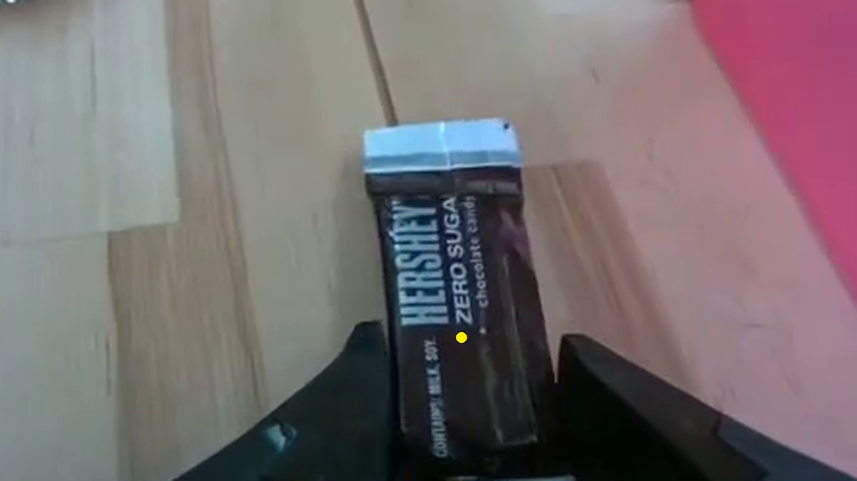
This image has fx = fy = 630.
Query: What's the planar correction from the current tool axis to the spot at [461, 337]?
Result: 0.5 centimeters to the left; 0.7 centimeters up
